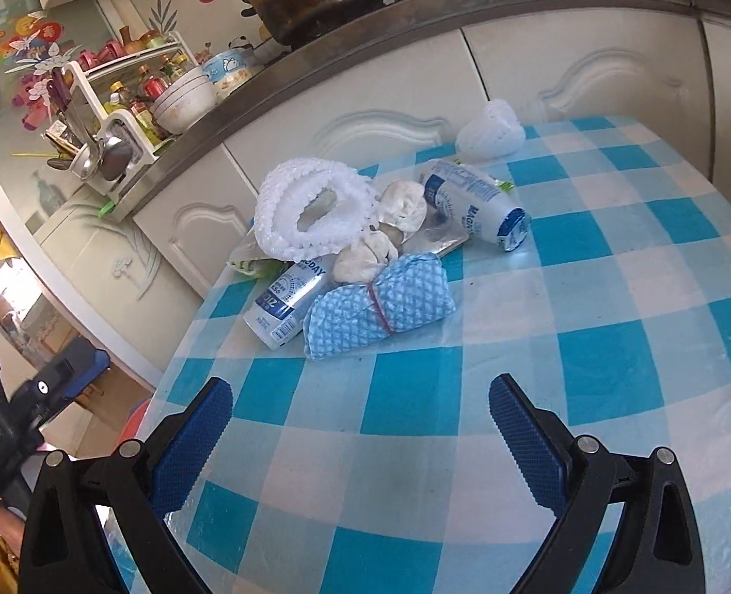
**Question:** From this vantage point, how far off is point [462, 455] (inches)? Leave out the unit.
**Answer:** 5.4

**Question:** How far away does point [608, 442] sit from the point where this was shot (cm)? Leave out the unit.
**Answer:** 10.5

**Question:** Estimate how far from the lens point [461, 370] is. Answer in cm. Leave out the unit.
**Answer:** 17.1

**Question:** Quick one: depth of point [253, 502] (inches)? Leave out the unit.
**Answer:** 6.3

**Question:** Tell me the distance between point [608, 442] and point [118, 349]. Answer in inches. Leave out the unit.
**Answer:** 35.3

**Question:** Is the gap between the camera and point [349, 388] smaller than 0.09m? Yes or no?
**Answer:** no

